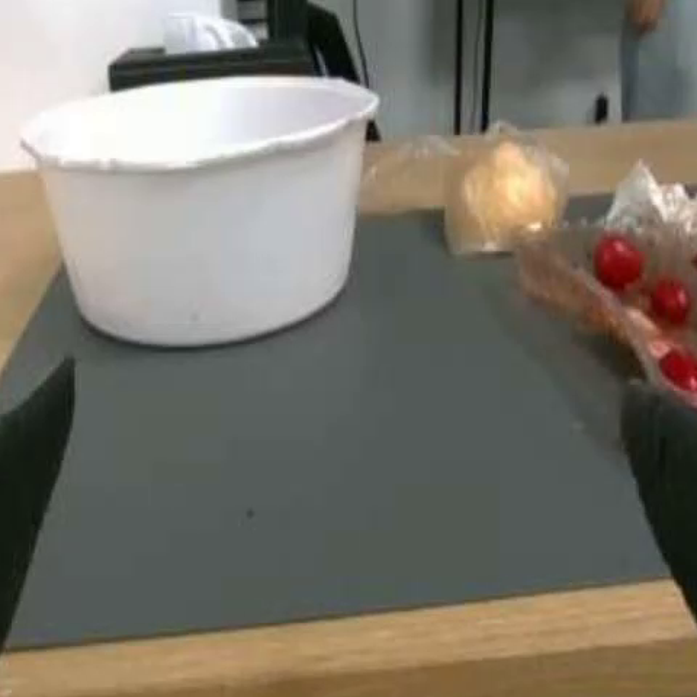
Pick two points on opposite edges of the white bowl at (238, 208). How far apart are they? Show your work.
Real size ≈ 18.0 cm
Endpoints: (57, 228), (357, 195)
Size in the image = √((357 - 57)² + (228 - 195)²) = 302 px
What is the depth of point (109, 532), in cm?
30.2
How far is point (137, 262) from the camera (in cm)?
39.6
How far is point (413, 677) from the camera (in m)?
0.250
